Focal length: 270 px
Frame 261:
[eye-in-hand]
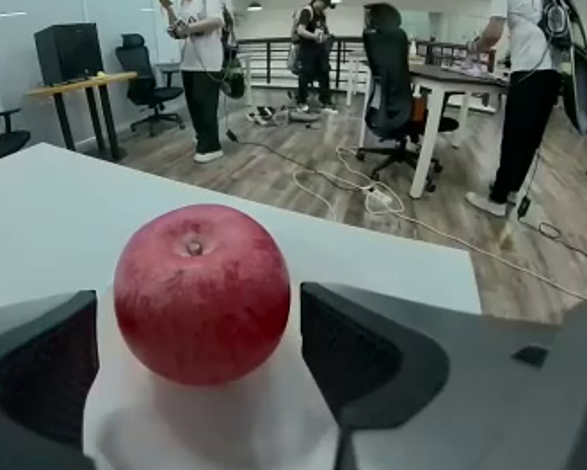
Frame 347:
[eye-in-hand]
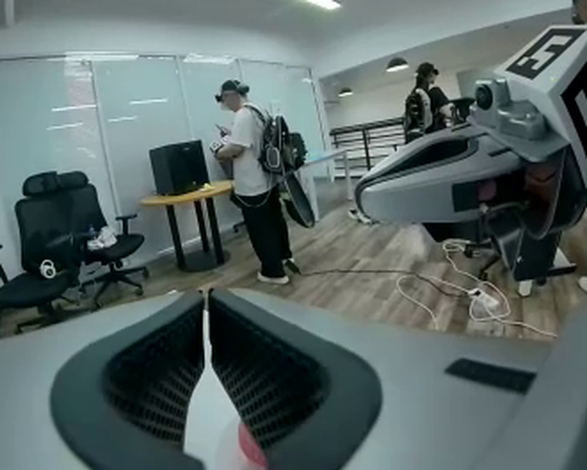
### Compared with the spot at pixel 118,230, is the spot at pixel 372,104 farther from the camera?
Yes.

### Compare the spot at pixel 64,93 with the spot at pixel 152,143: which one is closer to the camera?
spot at pixel 64,93

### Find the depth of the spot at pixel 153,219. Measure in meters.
2.7

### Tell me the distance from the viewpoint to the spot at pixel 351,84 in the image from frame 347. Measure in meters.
5.4

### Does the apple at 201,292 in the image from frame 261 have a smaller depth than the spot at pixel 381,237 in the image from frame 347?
Yes.

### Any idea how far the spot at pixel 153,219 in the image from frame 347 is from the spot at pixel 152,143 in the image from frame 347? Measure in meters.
0.9

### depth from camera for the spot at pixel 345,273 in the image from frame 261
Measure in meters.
0.2

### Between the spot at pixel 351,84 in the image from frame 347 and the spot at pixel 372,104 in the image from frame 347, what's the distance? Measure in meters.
0.6

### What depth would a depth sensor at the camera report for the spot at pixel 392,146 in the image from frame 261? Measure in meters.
2.2

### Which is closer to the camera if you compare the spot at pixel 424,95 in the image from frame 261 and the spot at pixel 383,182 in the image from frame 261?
spot at pixel 424,95 in the image from frame 261

